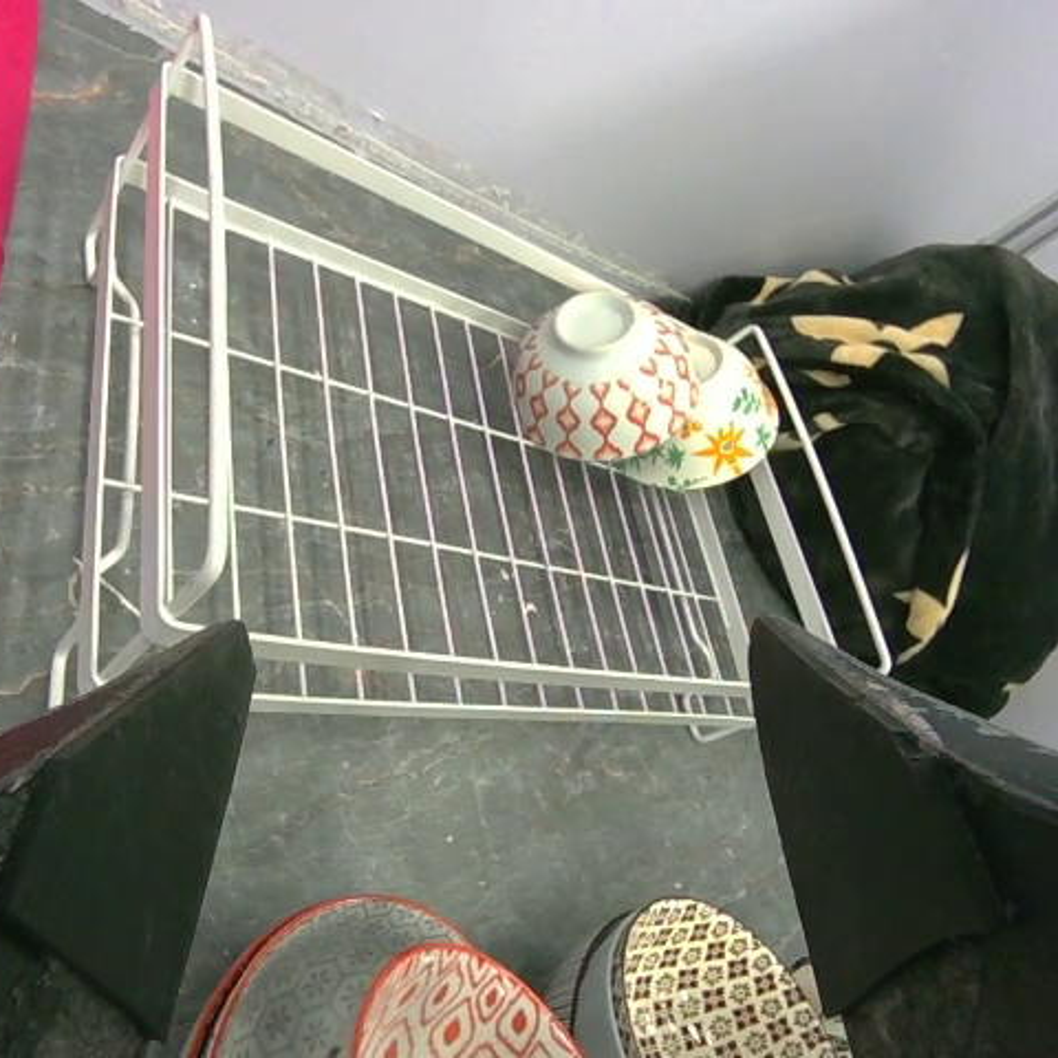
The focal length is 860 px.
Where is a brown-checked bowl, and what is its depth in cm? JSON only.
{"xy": [726, 995], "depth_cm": 34.6}
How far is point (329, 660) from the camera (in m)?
0.285
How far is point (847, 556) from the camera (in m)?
0.634
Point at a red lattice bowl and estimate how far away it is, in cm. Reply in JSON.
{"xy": [602, 380], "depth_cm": 47.9}
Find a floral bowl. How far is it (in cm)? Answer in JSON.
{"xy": [717, 430], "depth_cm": 52.7}
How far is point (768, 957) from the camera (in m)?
0.372
